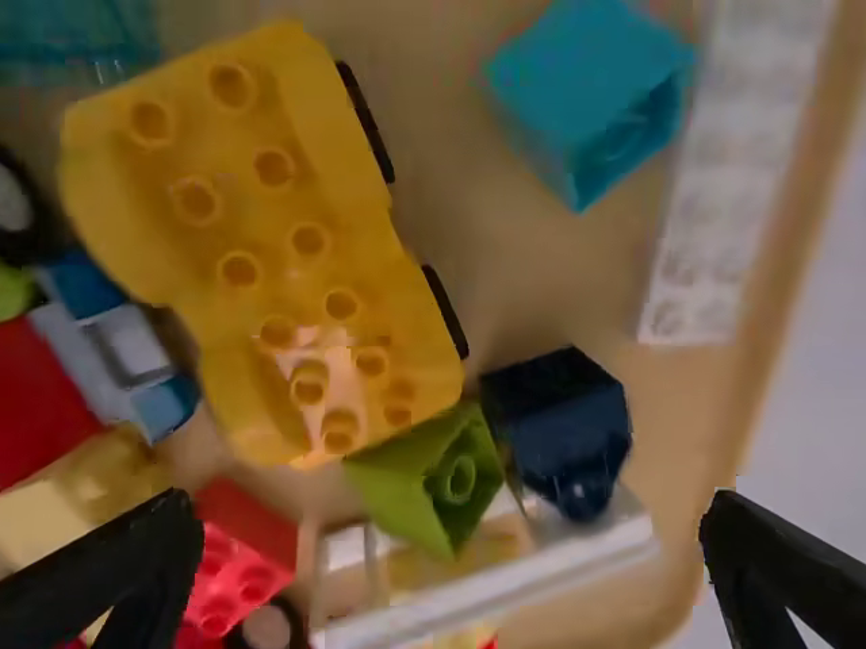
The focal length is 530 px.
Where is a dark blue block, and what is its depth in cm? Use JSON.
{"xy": [558, 422], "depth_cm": 14.0}
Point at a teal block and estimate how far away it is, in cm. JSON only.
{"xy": [593, 95], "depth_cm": 11.9}
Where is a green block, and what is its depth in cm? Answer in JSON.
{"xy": [436, 480], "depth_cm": 14.7}
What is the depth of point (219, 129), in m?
0.102
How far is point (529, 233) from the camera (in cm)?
15.2
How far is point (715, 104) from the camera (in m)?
0.140
